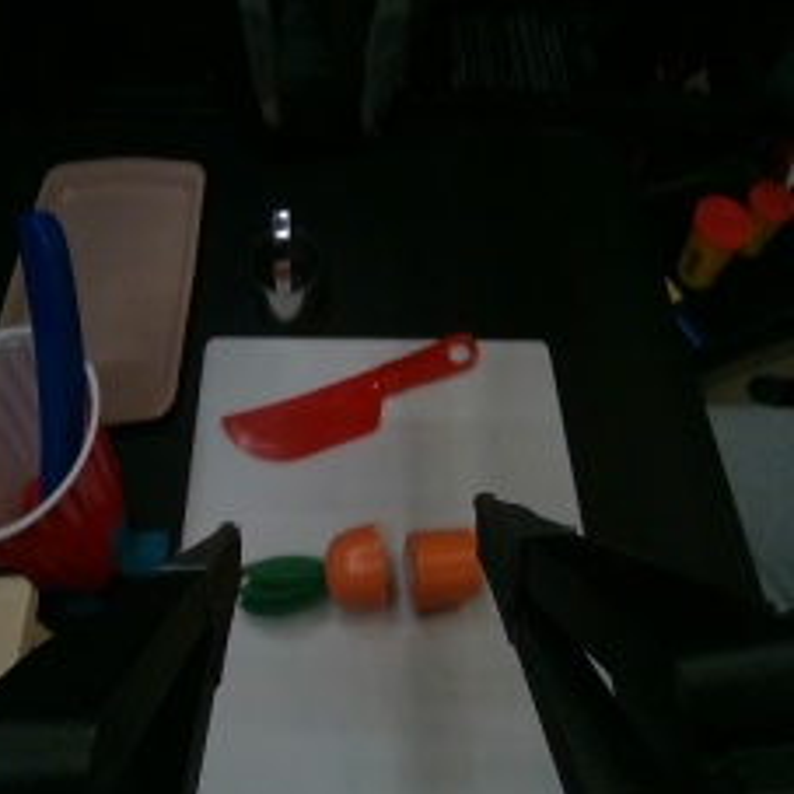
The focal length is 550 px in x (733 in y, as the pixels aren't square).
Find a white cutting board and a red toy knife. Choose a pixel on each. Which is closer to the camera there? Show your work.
White cutting board: at (386, 750), depth ~ 30.2 cm
Red toy knife: at (348, 393), depth ~ 38.8 cm
Comparison: 30.2 < 38.8
Closer to the camera: white cutting board
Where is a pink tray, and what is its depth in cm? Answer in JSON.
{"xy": [117, 264], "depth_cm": 43.1}
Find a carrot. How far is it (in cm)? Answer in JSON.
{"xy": [442, 568], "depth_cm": 30.9}
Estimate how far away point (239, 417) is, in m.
0.38
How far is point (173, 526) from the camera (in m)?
0.35
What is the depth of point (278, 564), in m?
0.32
